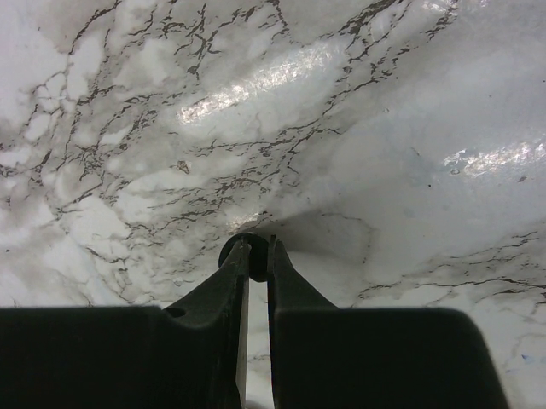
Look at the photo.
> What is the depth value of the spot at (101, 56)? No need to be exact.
145 mm.
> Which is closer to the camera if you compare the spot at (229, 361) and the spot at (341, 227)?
The spot at (229, 361).
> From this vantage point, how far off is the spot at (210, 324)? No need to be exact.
63 mm.
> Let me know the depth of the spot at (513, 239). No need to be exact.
123 mm.
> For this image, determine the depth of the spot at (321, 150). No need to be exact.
132 mm.
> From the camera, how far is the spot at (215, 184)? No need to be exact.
153 mm.
